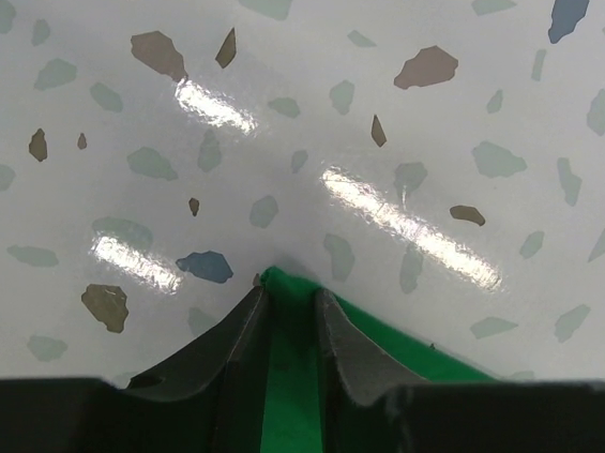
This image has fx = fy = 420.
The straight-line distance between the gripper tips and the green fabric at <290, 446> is 6.2 centimeters.
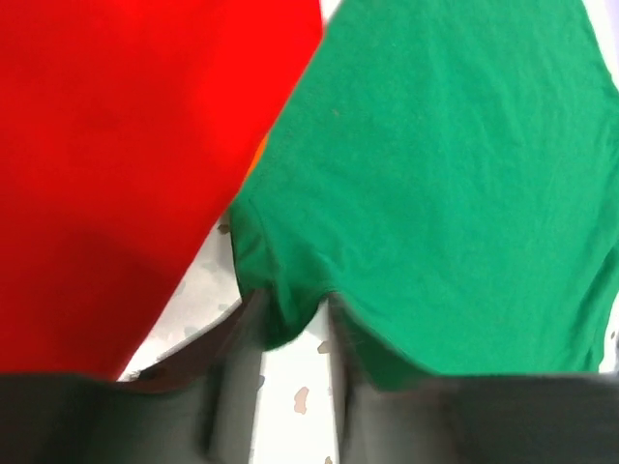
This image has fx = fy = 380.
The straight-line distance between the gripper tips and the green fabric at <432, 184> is 15.2 centimeters.
